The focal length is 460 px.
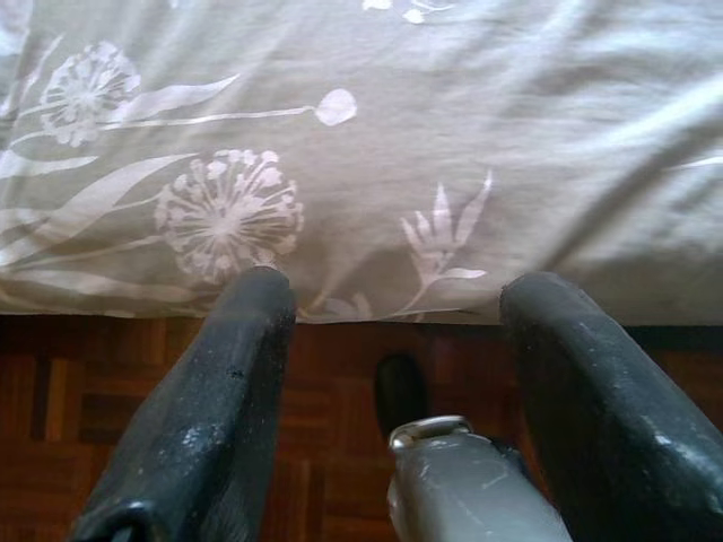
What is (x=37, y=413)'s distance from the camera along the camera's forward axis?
0.770 m

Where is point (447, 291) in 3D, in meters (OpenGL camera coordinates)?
(0.049, -0.012, -0.262)

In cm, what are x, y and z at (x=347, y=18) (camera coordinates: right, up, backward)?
(-0.8, 13.9, -24.7)

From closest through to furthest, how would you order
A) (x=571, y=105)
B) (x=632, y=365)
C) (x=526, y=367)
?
(x=632, y=365) < (x=526, y=367) < (x=571, y=105)

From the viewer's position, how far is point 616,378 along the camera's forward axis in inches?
2.48

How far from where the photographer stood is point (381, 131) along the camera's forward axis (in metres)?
0.243

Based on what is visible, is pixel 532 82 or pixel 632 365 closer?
pixel 632 365

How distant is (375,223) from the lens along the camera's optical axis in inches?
9.78

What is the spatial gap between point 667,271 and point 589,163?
2.95 inches

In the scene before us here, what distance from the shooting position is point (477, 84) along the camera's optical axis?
0.789 ft

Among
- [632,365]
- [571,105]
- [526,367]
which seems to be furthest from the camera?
[571,105]

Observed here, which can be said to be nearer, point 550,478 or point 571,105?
point 550,478

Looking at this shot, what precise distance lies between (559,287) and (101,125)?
0.263 metres

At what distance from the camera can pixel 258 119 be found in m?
0.249

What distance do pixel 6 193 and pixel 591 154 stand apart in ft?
1.074

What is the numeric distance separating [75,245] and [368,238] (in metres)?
0.173

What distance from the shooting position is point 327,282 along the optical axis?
0.270 m

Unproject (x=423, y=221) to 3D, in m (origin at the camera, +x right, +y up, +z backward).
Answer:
(0.033, 0.027, -0.246)

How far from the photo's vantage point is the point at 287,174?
0.249 meters

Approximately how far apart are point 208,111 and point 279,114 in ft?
0.132

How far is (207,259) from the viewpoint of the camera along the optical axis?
266 millimetres

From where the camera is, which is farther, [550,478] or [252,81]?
[252,81]

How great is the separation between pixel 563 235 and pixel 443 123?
87 millimetres
